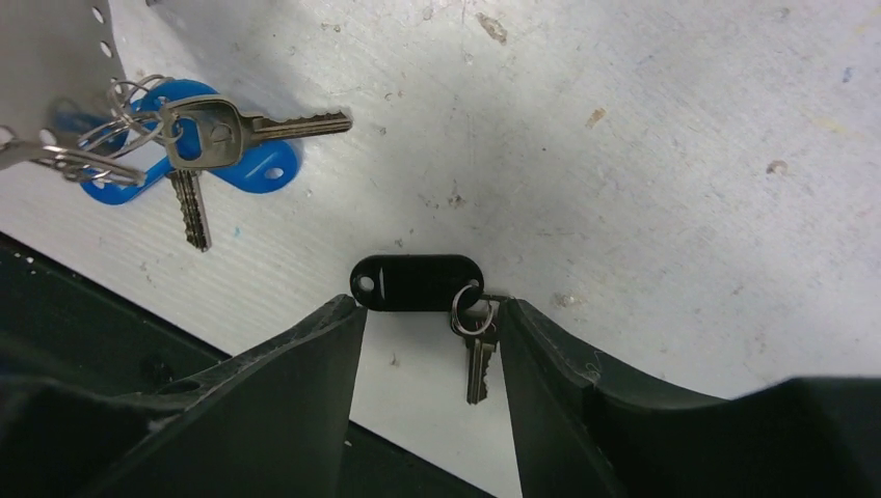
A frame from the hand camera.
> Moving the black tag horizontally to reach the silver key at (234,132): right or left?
Left.
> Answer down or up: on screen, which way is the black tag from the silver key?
Down.
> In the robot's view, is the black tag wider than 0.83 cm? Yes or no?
Yes.
